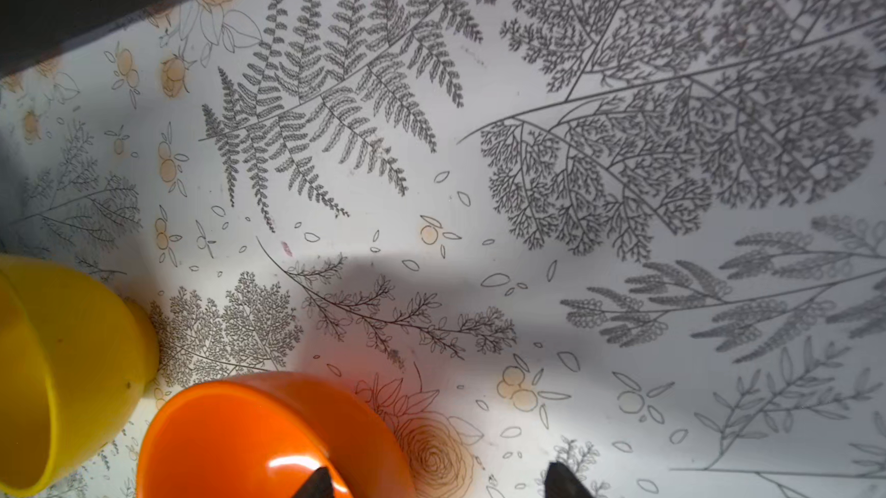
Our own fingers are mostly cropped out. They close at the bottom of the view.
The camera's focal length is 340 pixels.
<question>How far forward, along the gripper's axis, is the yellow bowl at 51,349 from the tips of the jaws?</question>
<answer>5.4 cm</answer>
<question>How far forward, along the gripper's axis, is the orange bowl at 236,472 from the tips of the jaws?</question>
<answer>3.4 cm</answer>
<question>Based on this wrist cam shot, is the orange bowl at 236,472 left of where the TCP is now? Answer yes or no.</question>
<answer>yes</answer>
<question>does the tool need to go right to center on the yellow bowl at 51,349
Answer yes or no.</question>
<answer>no</answer>
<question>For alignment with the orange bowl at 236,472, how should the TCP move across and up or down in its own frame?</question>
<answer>8.6 cm left; 4.2 cm down</answer>
